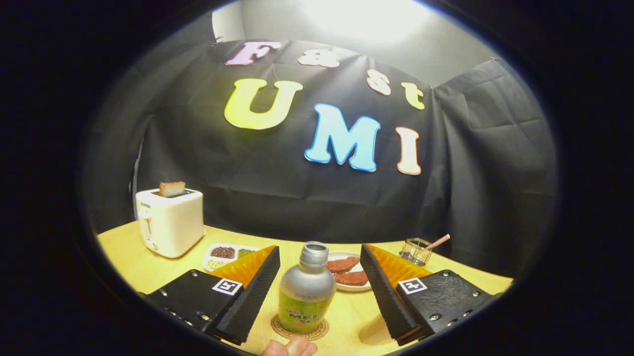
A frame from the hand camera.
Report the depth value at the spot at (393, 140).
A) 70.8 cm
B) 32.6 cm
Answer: A
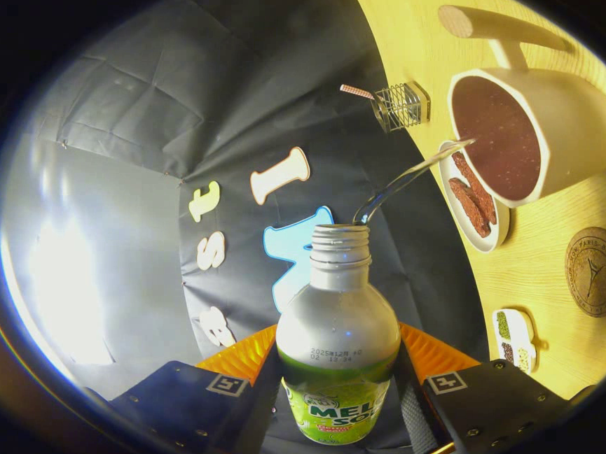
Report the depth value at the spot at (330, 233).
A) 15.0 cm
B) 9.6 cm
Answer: B
